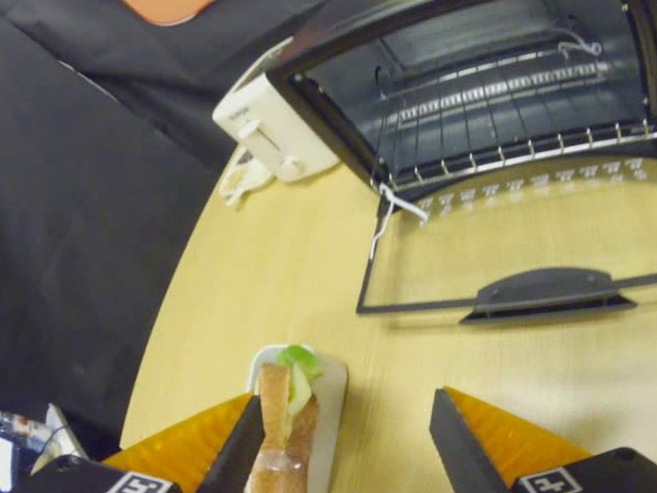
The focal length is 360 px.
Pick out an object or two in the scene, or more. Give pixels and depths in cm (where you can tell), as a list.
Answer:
- wire rack [513,120]
- toaster oven [513,65]
- small white plate [331,407]: 24.4 cm
- door handle [546,291]: 19.7 cm
- thin white string [407,205]
- white appliance [270,131]: 38.2 cm

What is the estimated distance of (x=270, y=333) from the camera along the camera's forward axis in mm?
356

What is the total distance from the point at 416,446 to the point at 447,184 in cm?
26.5

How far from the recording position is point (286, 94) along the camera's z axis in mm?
240

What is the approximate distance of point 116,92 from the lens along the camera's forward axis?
0.713 m

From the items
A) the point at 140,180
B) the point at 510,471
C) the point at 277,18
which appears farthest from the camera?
the point at 140,180

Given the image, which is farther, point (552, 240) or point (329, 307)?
point (329, 307)

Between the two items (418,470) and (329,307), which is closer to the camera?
(418,470)

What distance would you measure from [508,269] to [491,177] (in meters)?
0.116

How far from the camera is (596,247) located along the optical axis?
0.664 feet

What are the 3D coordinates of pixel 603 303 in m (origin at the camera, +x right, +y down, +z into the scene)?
(0.181, 0.042, 0.179)

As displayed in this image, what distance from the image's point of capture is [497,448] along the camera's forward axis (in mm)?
83

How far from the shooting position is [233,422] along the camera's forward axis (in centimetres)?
11.2

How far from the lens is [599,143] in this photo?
0.221 m

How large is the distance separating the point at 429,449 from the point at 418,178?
0.249 meters

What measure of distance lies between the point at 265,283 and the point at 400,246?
176 mm

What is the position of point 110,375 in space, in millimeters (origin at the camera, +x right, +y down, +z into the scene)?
(-629, 412, 806)

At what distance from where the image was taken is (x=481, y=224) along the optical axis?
281 mm
